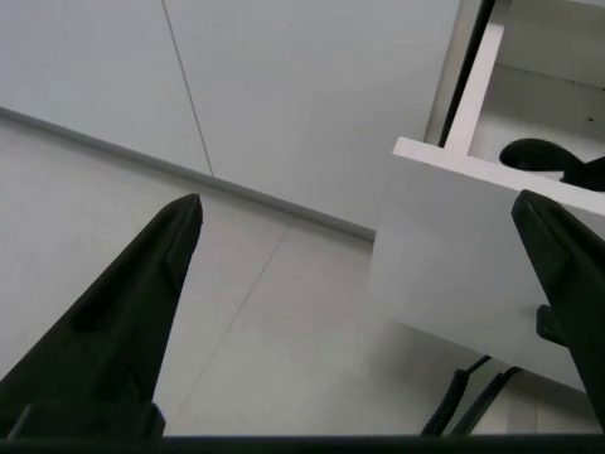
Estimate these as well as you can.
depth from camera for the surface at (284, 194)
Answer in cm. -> About 72.5 cm.
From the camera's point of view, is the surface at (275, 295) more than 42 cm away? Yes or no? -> Yes.
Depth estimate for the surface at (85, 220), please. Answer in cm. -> About 84.6 cm.
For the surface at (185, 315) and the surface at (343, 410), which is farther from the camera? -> The surface at (185, 315).
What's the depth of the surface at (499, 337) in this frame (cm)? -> About 31.0 cm.
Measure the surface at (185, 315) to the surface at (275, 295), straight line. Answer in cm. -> About 15.3 cm.
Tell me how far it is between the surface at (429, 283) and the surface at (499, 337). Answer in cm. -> About 7.8 cm.
